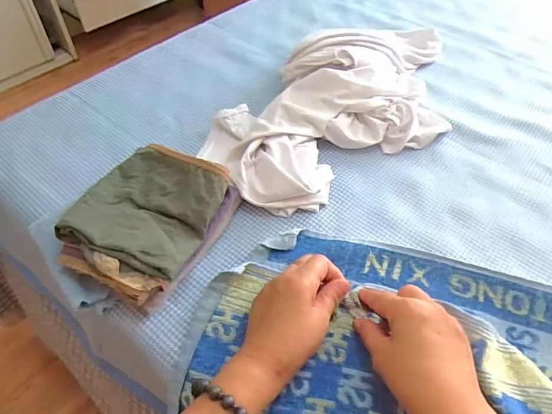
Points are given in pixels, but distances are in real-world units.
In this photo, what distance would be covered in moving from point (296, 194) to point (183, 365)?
218 millimetres

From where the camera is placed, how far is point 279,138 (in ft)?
1.697

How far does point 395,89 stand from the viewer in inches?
22.89

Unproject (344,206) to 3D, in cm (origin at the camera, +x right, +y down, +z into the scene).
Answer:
(8.3, 0.0, 50.5)

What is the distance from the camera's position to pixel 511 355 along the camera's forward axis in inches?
14.99

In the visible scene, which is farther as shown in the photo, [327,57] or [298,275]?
[327,57]

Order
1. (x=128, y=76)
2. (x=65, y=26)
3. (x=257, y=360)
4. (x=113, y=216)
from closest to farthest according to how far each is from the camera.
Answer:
(x=257, y=360)
(x=113, y=216)
(x=128, y=76)
(x=65, y=26)

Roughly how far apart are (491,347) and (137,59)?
2.093 feet

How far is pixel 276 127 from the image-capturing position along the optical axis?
0.527 metres

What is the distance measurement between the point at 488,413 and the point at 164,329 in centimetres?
28.2

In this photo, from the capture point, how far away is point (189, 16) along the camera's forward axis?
1.565 metres

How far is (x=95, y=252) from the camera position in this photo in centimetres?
38.8

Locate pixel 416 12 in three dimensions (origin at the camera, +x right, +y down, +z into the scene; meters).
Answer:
(0.277, -0.382, 0.820)

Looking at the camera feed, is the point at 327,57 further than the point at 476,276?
Yes

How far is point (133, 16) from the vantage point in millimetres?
1530

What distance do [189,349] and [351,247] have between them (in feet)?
0.652

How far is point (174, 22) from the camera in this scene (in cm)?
155.2

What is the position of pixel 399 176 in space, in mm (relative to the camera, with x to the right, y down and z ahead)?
(160, -40, 539)

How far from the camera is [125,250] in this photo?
396mm

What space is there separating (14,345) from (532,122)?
1.062m

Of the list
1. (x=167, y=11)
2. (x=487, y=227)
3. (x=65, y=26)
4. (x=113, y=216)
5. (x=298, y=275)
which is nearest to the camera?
(x=298, y=275)

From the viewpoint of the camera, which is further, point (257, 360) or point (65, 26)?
point (65, 26)

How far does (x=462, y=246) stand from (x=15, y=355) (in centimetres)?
90.5
